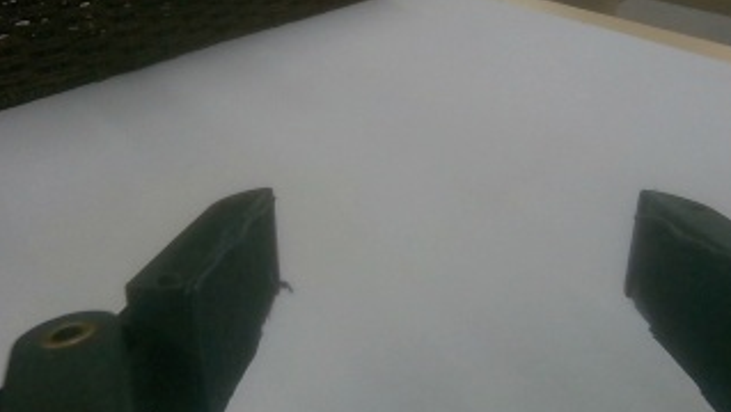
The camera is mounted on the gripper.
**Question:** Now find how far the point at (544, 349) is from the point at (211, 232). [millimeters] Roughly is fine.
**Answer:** about 140mm

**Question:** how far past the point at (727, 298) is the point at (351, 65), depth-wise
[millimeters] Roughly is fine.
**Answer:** about 316mm

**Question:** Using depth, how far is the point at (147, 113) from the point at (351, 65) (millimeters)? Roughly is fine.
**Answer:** about 148mm

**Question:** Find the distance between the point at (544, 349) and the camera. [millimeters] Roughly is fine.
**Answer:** about 178mm

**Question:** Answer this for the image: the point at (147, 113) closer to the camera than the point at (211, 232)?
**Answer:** nope

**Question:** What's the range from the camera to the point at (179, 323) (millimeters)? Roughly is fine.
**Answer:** about 67mm

